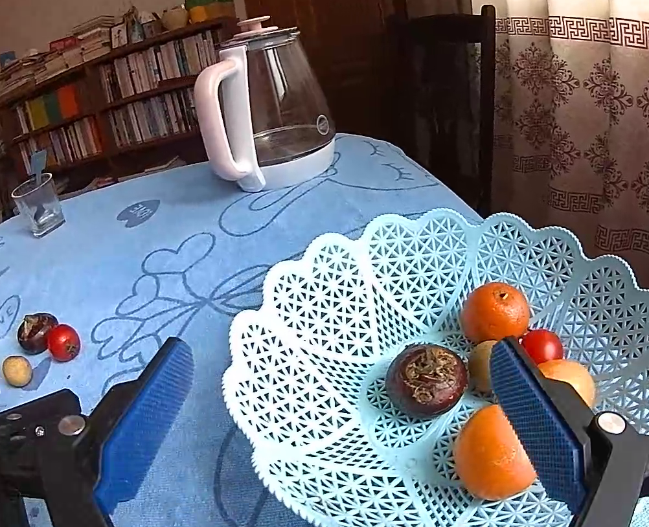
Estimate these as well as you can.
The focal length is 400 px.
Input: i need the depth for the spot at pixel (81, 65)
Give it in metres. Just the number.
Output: 1.61
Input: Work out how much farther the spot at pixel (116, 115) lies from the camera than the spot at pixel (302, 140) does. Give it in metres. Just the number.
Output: 1.38
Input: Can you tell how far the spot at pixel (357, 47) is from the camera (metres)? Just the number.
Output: 1.81
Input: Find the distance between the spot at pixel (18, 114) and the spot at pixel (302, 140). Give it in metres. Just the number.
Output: 2.48
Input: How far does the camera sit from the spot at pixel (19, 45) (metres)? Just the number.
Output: 1.64
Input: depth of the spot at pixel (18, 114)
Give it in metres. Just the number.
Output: 1.84
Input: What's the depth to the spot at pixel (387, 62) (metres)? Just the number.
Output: 1.83
